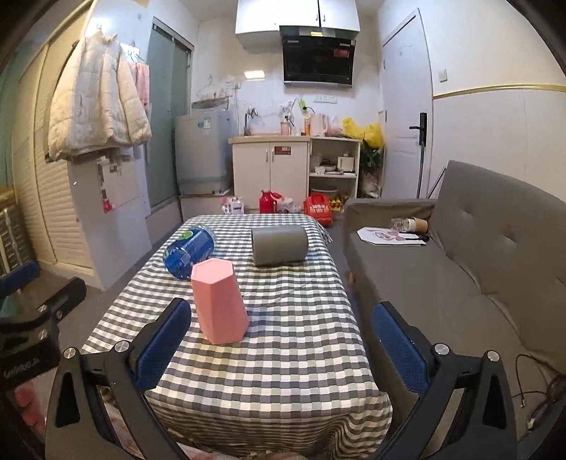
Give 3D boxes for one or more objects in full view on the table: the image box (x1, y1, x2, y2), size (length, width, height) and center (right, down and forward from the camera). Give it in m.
pink hexagonal vase: [191, 258, 249, 345], [0.056, 0.050, 0.093], [-0.076, 0.091, 0.237] m

